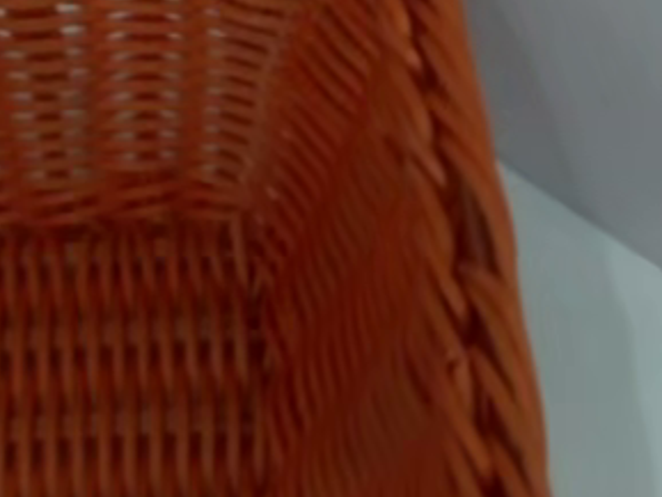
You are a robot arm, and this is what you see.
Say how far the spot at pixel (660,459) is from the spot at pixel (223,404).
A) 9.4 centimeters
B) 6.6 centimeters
A)
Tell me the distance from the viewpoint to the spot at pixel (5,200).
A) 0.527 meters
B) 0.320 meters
B)
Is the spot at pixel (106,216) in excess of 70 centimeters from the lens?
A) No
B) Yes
A)
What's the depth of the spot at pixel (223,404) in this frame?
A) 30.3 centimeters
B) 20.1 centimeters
A)
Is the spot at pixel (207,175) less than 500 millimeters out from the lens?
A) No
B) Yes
B)
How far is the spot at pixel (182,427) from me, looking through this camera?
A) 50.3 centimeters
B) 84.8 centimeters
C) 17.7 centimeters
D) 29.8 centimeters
D)
